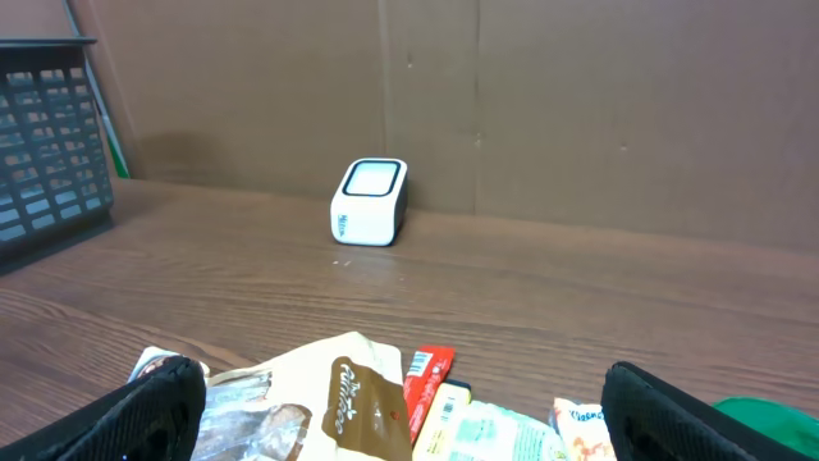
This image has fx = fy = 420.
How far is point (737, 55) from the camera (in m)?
0.449
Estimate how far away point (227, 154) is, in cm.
81.5
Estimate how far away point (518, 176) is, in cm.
59.9
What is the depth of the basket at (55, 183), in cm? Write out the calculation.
Actual span ~ 26.0 cm
Opposite edges: (56, 40), (56, 234)
Span in the image = 234 - 40 = 194 px
Distance from the camera = focal length * actual span / span in the image = 420 * 26.0 / 194 = 56.3 cm
